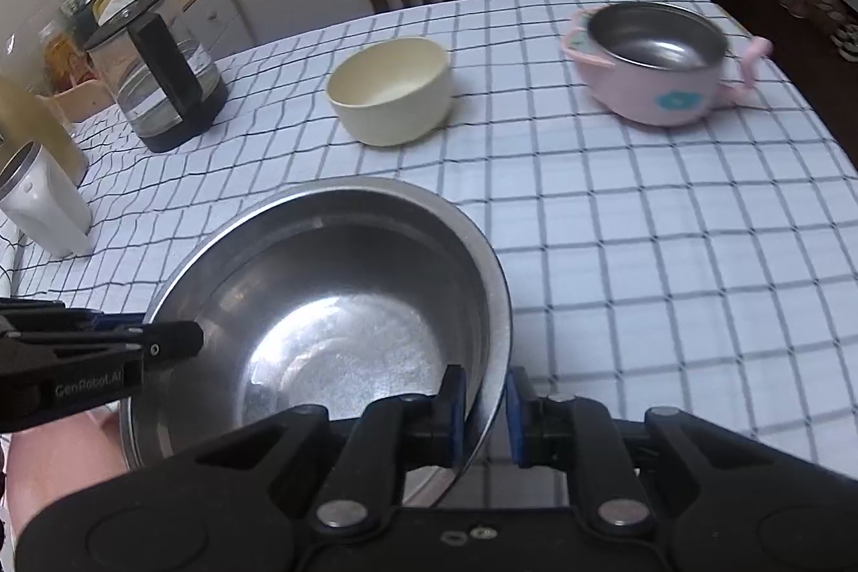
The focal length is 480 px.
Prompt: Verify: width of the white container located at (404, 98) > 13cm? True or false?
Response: False

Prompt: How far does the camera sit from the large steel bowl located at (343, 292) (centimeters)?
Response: 21.7cm.

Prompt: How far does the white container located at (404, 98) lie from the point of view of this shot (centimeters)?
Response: Approximately 35.8cm.

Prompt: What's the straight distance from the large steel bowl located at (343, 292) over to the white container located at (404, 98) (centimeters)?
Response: roughly 20.2cm

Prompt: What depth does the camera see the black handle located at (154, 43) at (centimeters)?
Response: 35.7cm or so.

